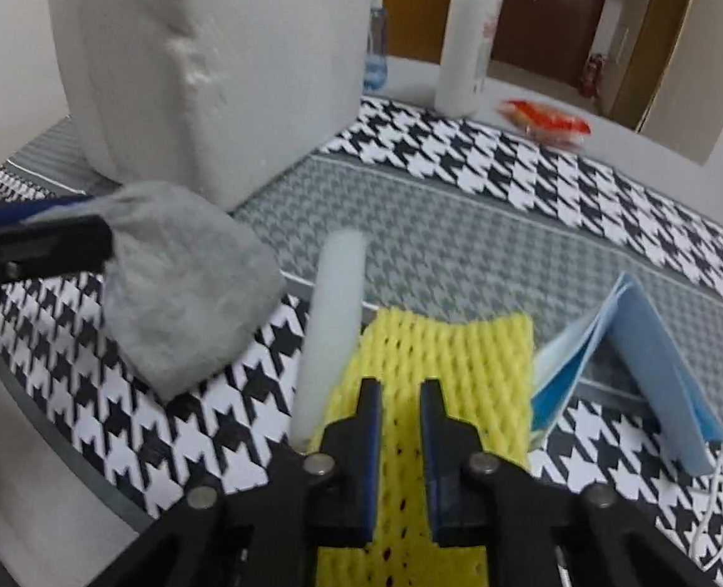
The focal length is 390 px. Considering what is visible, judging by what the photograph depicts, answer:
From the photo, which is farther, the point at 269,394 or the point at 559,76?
the point at 559,76

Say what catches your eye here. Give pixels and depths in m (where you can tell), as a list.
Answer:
- grey cloth [186, 290]: 0.135 m
- yellow foam net [437, 366]
- counter [462, 253]: 0.202 m

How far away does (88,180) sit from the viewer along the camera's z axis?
0.248 metres

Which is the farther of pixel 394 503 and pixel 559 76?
pixel 559 76

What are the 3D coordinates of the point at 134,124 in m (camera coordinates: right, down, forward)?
(-0.132, -0.095, 0.176)

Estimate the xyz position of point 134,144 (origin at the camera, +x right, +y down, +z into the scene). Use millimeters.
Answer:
(-139, -88, 189)

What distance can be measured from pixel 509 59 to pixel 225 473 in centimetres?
395.6

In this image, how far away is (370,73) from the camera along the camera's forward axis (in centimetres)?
35.1

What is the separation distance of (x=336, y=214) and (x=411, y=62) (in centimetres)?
33.6

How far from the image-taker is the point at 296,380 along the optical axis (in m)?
0.147

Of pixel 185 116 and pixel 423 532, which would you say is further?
pixel 185 116

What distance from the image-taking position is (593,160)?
29.1 centimetres

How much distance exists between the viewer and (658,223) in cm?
23.6

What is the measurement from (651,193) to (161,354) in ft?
1.257

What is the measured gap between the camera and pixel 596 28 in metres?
2.356

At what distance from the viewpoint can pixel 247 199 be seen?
22.2 centimetres

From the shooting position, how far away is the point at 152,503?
113 millimetres

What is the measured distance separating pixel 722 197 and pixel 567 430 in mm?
408
